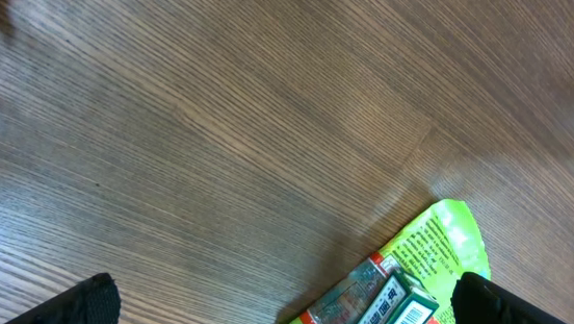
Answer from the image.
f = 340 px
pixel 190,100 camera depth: 211 millimeters
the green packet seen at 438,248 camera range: 268 millimeters
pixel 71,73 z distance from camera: 191 millimeters
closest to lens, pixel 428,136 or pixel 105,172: pixel 105,172
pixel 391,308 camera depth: 235 millimeters
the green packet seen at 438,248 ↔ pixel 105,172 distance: 249 millimeters
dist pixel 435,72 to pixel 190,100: 178 millimeters
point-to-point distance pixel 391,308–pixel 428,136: 133 millimeters
